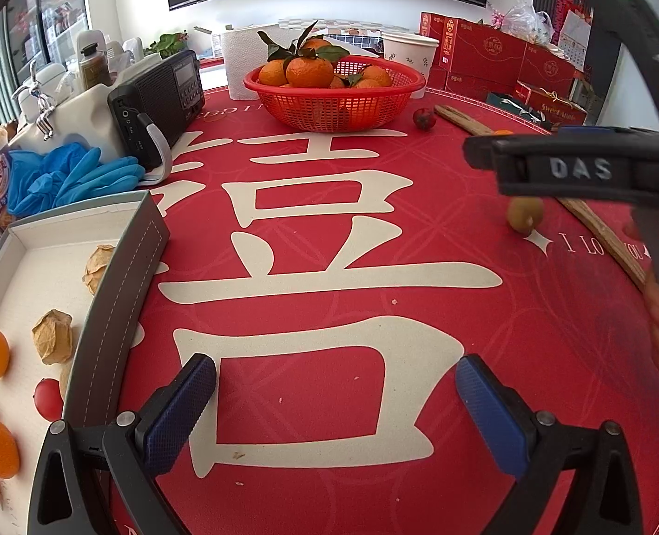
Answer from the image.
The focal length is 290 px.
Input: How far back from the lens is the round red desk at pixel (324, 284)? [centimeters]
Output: 13.9 cm
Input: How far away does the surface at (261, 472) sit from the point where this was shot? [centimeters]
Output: 8.6 cm
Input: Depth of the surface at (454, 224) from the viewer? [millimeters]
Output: 164 mm
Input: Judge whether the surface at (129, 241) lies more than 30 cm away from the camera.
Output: no
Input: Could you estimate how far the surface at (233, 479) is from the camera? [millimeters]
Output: 83 mm
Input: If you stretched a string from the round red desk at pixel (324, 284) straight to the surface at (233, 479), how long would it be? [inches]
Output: 3.9 in
